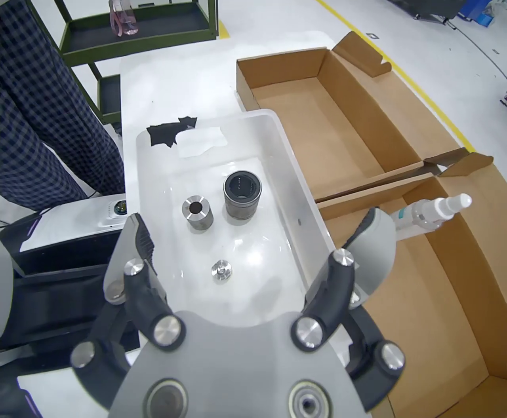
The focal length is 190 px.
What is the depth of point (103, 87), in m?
1.070
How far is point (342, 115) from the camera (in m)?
0.405
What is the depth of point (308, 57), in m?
0.403
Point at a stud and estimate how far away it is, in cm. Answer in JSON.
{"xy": [221, 270], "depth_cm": 24.6}
